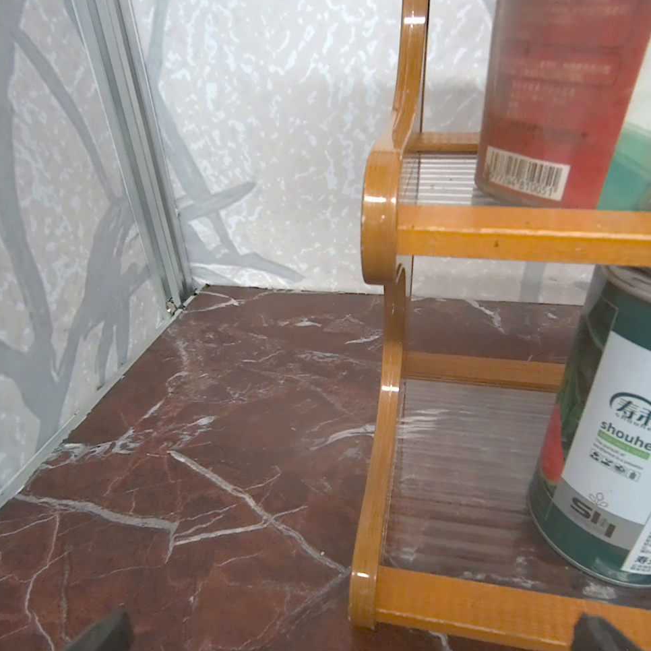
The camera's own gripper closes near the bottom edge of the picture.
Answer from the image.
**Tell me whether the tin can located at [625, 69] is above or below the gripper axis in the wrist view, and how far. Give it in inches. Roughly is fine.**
up by 4in

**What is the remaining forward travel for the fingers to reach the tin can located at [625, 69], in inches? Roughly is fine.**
3in

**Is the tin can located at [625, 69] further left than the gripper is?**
no

